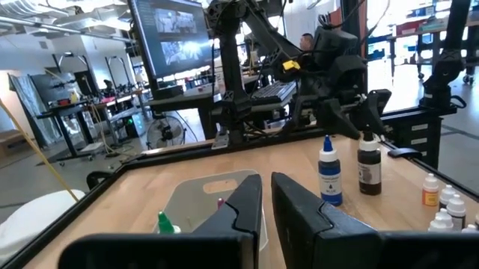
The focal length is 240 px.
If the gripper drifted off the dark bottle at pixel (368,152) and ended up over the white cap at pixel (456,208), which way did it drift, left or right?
right
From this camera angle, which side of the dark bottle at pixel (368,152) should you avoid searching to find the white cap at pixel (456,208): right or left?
left
